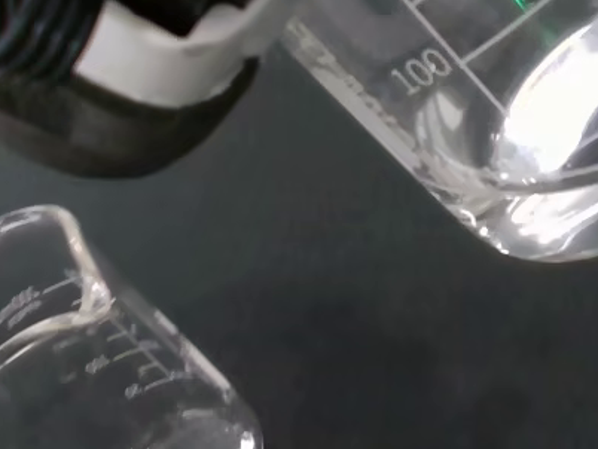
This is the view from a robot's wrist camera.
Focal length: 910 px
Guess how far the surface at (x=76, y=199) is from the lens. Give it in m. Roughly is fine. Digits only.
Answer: 0.48
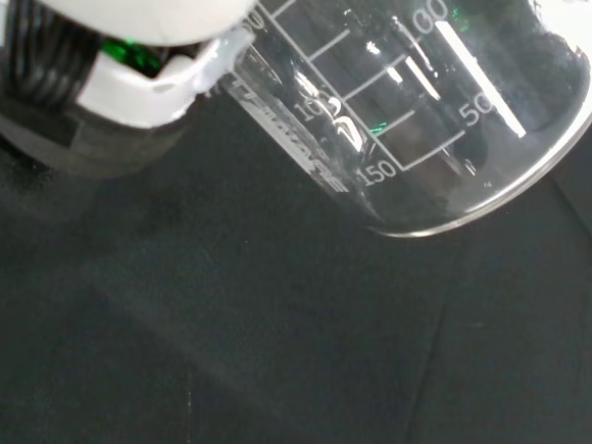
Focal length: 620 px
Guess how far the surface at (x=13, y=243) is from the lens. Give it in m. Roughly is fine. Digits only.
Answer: 0.24
